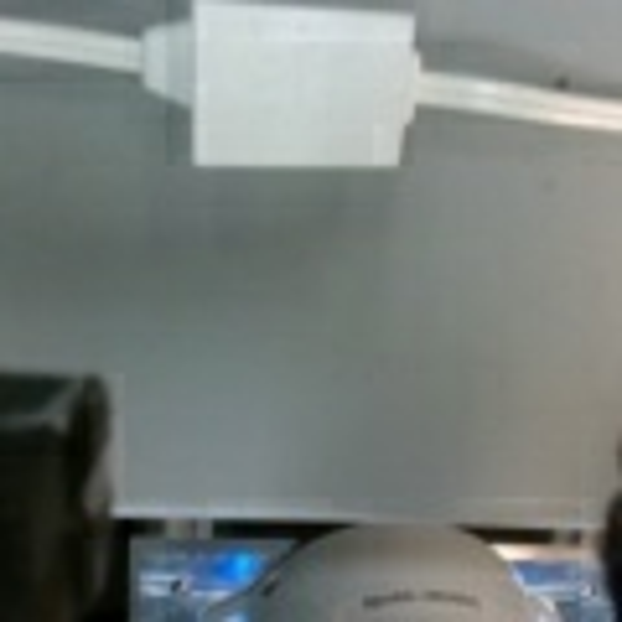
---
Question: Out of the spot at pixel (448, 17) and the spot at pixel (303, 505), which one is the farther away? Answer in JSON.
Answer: {"value": "spot at pixel (303, 505)"}

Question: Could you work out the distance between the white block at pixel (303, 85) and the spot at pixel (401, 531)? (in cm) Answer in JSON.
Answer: {"value_cm": 25.9}

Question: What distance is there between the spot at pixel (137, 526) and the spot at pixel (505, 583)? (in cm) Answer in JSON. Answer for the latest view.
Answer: {"value_cm": 17.4}

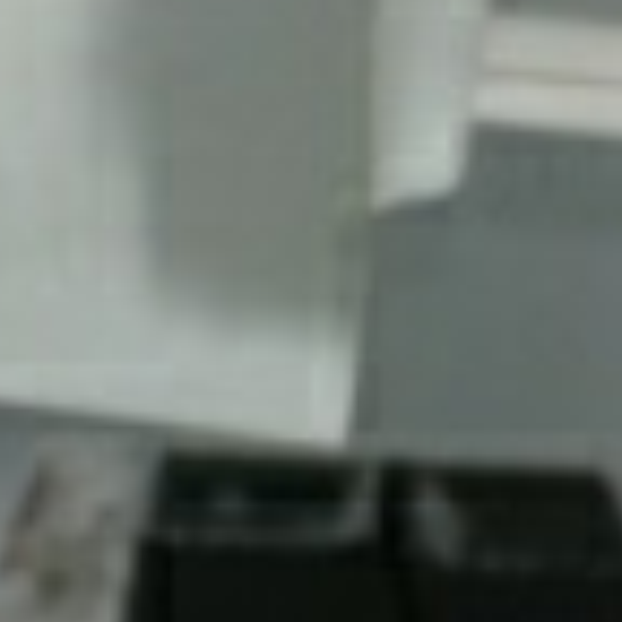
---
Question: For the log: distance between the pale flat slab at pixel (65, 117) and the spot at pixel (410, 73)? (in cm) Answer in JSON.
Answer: {"value_cm": 2.0}

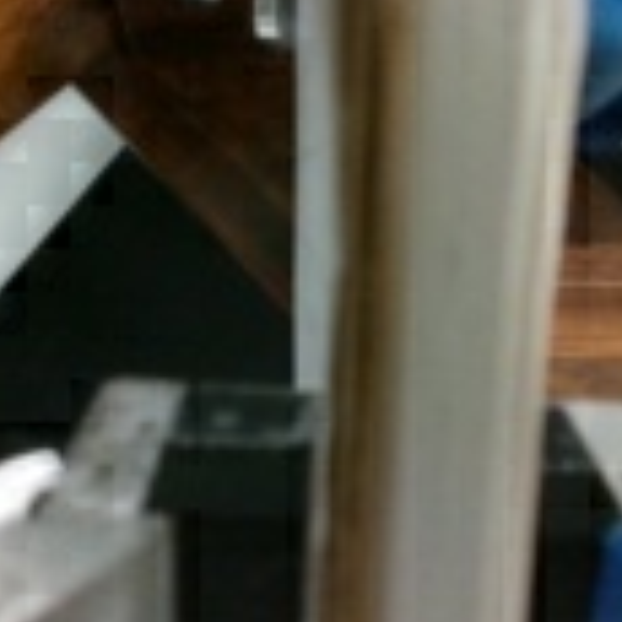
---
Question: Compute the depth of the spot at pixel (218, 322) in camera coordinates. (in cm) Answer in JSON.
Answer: {"value_cm": 64.1}

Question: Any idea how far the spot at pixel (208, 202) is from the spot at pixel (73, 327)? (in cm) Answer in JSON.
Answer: {"value_cm": 28.9}

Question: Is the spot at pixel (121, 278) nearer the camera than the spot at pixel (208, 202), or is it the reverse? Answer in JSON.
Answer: {"value": "spot at pixel (208, 202)"}

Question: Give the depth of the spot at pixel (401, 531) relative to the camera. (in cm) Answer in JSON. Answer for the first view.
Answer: {"value_cm": 37.0}

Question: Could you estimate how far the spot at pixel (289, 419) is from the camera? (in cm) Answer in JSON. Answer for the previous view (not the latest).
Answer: {"value_cm": 7.9}

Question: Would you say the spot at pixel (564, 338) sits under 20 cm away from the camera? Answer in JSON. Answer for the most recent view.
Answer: {"value": false}

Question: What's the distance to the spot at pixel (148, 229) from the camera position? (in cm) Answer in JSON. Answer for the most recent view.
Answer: {"value_cm": 62.3}

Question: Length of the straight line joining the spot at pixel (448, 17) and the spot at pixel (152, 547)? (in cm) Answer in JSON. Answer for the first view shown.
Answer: {"value_cm": 28.4}

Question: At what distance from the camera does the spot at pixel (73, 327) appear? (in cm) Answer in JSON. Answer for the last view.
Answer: {"value_cm": 64.0}

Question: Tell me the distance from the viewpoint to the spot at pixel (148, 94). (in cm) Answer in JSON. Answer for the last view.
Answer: {"value_cm": 39.7}

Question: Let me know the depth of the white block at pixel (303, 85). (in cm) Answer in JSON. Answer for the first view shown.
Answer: {"value_cm": 15.6}

